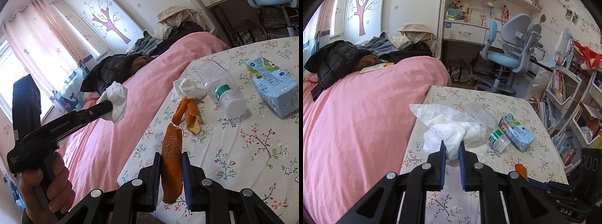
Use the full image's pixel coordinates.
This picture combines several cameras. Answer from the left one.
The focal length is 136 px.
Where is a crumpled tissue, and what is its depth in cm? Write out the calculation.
Location: (188, 88)
Edges: (189, 78), (189, 98)
Size in the image = 98 - 78 = 20 px
True size ≈ 4.5 cm
Depth = focal length × true size / size in the image = 136 × 4.5 / 20 = 30.6 cm
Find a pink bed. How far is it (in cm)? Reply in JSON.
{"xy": [141, 106], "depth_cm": 42.1}
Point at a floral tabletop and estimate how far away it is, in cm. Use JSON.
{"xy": [280, 155], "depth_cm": 12.4}
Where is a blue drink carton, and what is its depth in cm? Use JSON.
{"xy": [278, 87], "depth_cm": 13.9}
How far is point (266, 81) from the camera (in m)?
0.168
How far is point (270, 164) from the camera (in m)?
0.127
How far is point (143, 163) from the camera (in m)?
0.278
